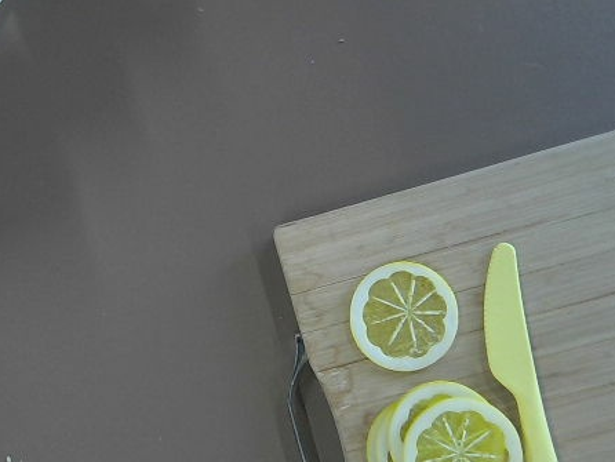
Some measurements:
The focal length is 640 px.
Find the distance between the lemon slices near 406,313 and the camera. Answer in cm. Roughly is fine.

35 centimetres

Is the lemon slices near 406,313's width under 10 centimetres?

yes

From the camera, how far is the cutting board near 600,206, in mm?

350 millimetres

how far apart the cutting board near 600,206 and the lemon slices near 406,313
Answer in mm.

123 millimetres

